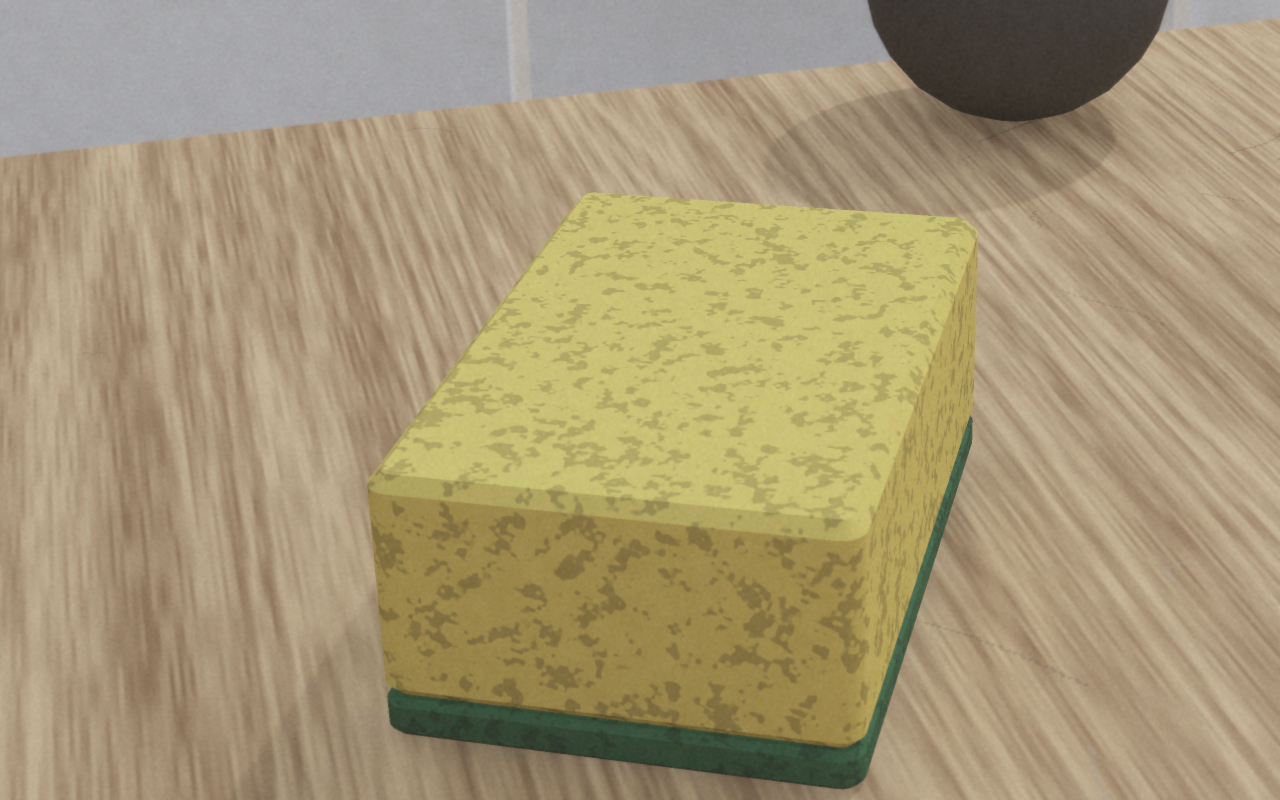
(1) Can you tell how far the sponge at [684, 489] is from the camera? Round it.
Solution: About 32 cm.
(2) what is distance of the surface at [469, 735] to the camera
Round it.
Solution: I'd say 34 cm.
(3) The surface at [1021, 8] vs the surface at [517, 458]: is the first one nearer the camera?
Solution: no
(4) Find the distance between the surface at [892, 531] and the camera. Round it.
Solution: It's roughly 34 cm from the lens.
